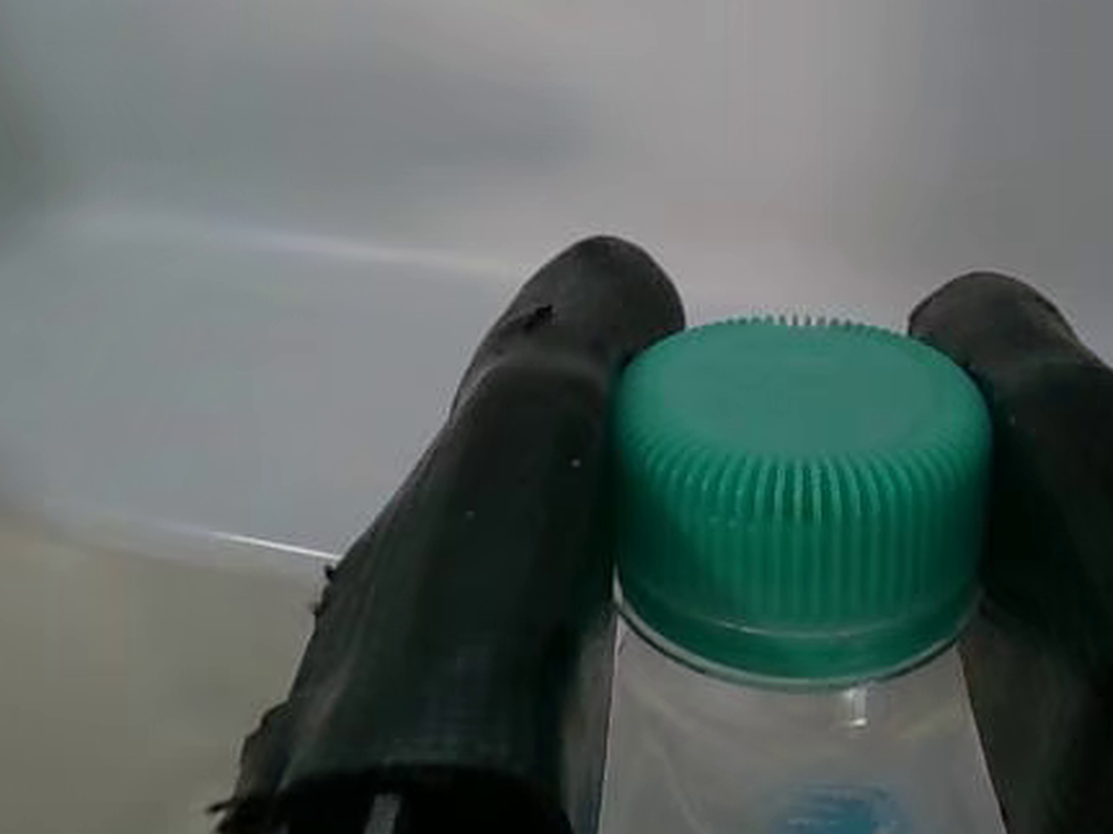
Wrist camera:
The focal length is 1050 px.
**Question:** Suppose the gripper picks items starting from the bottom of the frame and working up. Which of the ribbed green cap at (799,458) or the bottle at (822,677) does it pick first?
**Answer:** The bottle

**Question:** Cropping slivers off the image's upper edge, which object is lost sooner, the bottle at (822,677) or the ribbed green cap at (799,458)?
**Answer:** The ribbed green cap

